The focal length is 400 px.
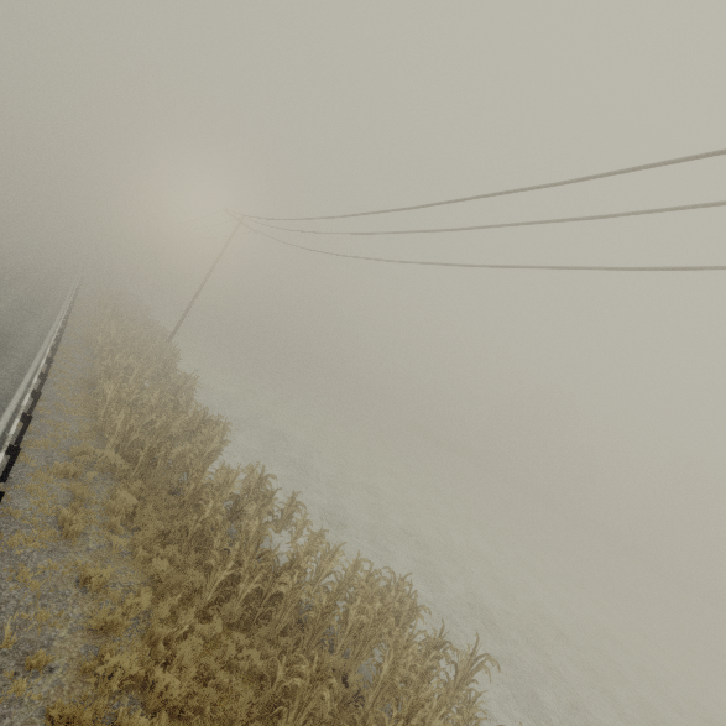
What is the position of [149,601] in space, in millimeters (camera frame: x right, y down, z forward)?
(-4183, 4695, 7558)

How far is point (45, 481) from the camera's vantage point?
10157 millimetres

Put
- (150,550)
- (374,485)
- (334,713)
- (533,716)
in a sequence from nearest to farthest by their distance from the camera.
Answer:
1. (334,713)
2. (150,550)
3. (533,716)
4. (374,485)

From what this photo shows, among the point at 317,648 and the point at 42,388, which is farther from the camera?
the point at 42,388

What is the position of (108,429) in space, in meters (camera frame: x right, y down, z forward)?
(-8.48, 2.28, 13.08)

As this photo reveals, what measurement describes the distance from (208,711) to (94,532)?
4.98 metres

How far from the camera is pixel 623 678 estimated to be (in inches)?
643

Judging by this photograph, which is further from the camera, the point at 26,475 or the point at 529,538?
the point at 529,538

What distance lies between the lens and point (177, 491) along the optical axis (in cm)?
1322

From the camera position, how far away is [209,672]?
23.8 feet

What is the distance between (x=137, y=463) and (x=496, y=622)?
48.5ft

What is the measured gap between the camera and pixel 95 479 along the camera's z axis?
11.3 meters

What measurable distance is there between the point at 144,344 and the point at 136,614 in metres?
19.6

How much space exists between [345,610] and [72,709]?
271 inches

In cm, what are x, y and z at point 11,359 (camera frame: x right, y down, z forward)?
(-1416, -8, 1594)

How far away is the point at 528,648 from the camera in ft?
48.6

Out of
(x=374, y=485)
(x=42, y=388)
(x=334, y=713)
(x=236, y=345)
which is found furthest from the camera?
(x=236, y=345)

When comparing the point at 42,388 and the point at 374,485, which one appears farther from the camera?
the point at 374,485

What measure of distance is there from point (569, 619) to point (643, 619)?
13.1 meters

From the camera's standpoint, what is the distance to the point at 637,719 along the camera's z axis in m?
13.6
